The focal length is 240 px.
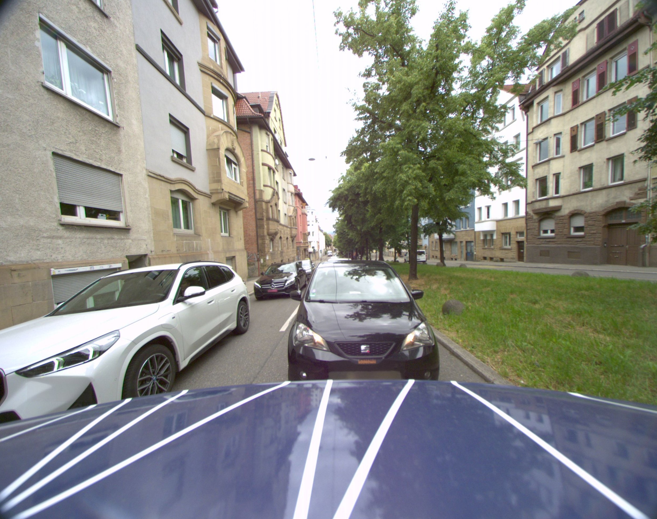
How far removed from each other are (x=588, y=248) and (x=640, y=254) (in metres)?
3.17

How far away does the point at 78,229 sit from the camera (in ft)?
20.9

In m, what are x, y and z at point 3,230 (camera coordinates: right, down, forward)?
(-6.54, -0.58, 4.88)

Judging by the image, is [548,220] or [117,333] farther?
[548,220]

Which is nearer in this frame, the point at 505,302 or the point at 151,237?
the point at 505,302

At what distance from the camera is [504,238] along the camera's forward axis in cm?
2649

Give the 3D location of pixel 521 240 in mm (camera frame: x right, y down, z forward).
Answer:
(19034, -1837, 23707)

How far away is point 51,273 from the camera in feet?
18.3

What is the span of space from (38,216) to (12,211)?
1.38ft

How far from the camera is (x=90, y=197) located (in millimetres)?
6755

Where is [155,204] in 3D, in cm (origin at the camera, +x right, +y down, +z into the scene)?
(-648, -205, 905)

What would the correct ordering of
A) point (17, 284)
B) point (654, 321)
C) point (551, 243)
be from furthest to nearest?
point (551, 243)
point (17, 284)
point (654, 321)

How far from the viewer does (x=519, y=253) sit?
24350 mm

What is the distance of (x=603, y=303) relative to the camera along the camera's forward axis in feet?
17.7

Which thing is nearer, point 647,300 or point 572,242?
point 647,300

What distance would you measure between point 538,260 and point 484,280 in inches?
653

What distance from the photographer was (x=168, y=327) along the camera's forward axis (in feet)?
9.89

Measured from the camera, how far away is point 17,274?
16.5 ft

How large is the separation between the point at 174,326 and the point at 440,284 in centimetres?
954

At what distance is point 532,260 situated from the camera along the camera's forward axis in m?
22.4

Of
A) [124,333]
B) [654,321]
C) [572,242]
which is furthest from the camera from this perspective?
[572,242]

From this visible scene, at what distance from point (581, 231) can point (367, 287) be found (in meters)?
24.0

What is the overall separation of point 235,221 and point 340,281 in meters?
14.4
